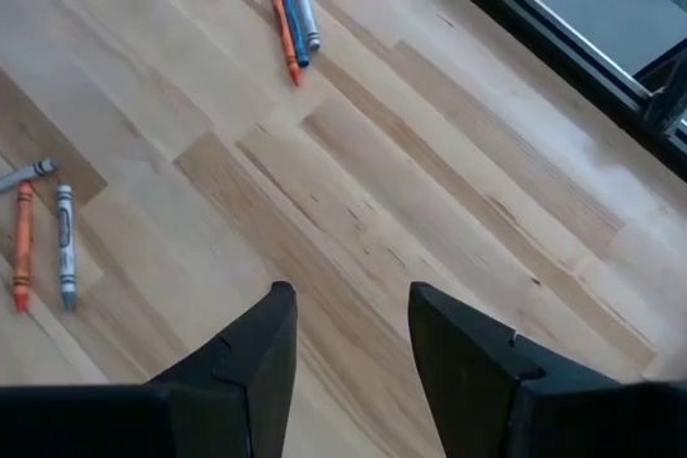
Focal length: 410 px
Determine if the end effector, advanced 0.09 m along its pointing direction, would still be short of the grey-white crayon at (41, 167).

yep

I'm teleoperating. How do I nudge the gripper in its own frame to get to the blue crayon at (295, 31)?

Shift 30 mm left, 90 mm up and 268 mm forward.

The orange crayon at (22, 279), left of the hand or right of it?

Left, I think.

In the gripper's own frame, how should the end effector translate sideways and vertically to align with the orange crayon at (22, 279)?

Go 218 mm left and 76 mm down.

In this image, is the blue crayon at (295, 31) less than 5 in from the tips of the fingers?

nope

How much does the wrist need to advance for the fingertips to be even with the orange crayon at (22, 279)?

Around 156 mm forward.

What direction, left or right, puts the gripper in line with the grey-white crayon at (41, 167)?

Left for the grey-white crayon at (41, 167).

